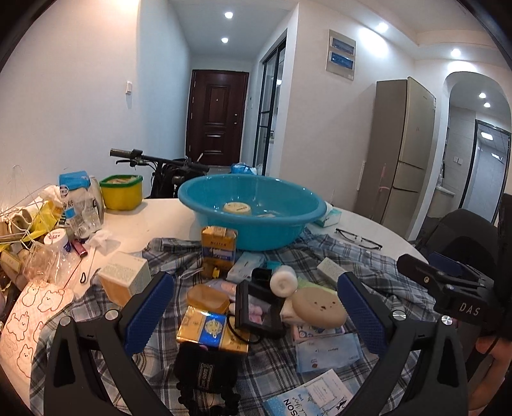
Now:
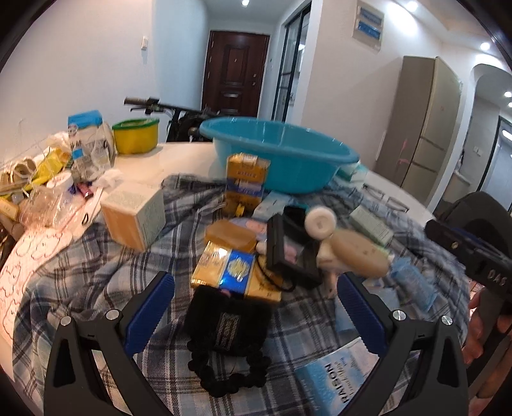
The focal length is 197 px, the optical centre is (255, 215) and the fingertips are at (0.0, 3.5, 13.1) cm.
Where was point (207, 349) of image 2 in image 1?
[192, 388]
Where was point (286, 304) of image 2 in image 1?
[255, 353]
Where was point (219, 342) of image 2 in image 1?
[200, 383]
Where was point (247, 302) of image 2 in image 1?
[221, 354]
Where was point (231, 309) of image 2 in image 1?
[208, 359]
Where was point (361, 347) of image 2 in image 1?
[319, 384]
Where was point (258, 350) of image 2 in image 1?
[230, 389]
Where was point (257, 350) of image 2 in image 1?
[229, 389]
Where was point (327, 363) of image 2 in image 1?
[286, 398]
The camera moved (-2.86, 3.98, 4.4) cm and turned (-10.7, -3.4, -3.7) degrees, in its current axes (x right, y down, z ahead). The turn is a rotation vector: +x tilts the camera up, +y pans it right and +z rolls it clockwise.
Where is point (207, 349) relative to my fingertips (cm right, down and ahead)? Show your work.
In image 1: (192, 388)
Lens distortion: too large to triangulate
Depth ≈ 11.9 cm
Right of the camera ≈ -3.6 cm
Down from the camera ≈ 10.0 cm
From the fingertips = (right, down, depth) − fingertips = (-3.6, 10.0, 11.9) − (0.0, 3.5, 13.1) = (-3.6, 6.5, -1.2) cm
Is that point where the fingertips would close? no
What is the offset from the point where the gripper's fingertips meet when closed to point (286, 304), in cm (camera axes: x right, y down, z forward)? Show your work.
In image 1: (255, 353)
Lens distortion: too large to triangulate
Depth ≈ 18.3 cm
Right of the camera ≈ 3.1 cm
Down from the camera ≈ 9.0 cm
From the fingertips = (right, down, depth) − fingertips = (3.1, 9.0, 18.3) − (0.0, 3.5, 13.1) = (3.1, 5.5, 5.2) cm
Is that point where the fingertips would close? no
